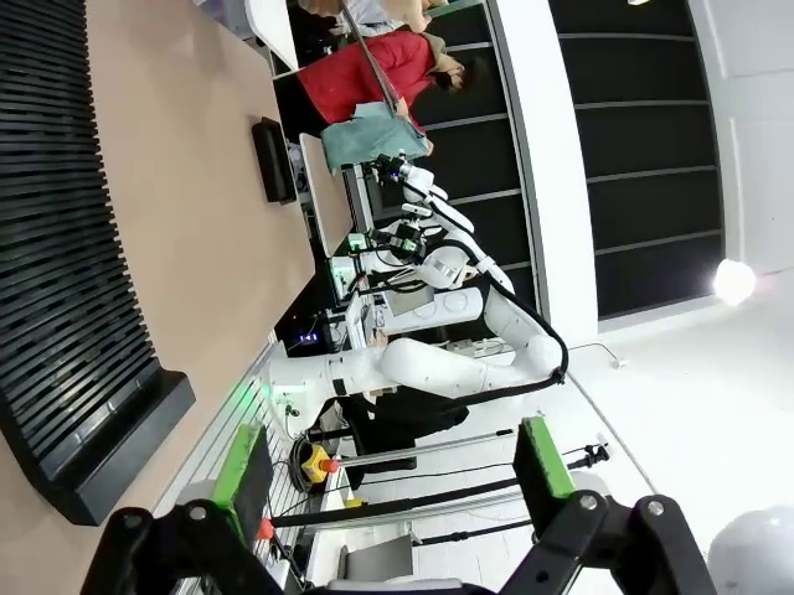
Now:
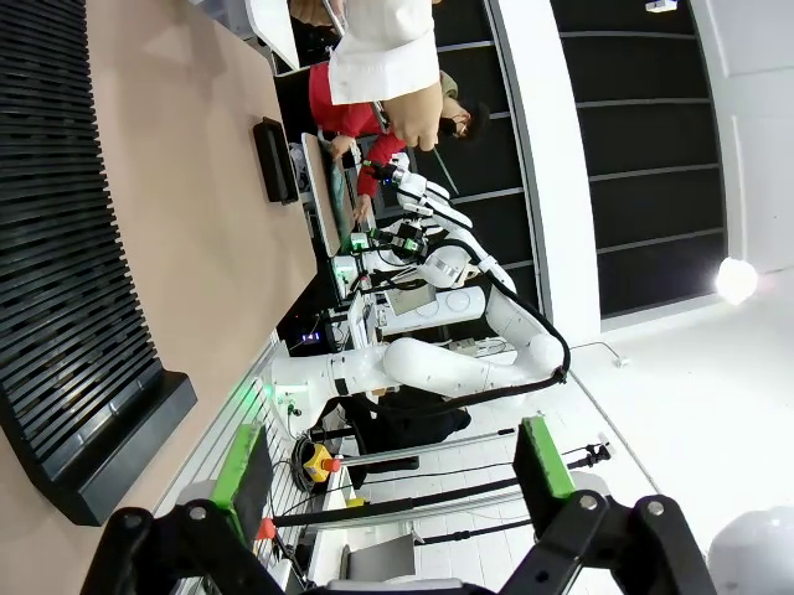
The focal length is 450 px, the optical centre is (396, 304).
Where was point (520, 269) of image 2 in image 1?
[518, 270]
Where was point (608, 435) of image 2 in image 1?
[606, 436]
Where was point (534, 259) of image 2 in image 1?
[531, 260]
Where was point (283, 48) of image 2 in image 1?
[282, 49]
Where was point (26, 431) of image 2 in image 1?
[24, 430]
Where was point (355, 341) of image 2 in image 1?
[353, 342]
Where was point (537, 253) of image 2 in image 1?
[535, 254]
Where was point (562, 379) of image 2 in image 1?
[560, 380]
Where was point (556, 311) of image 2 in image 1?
[554, 312]
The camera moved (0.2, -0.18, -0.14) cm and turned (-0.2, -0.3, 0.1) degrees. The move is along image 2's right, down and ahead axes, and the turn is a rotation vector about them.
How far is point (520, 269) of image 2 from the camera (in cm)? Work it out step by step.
Same point in image 1: (518, 270)
Lens distortion: small
Without the rotation = (518, 270) rotated by (0.2, 0.3, -0.1) degrees = (521, 268)
Parallax in x = 521 - 520 = 1 px, too small to triangulate
Depth: about 512.0 cm
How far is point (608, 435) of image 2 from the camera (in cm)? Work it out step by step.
Same point in image 1: (606, 436)
Lens distortion: too large to triangulate
Depth: about 344.5 cm
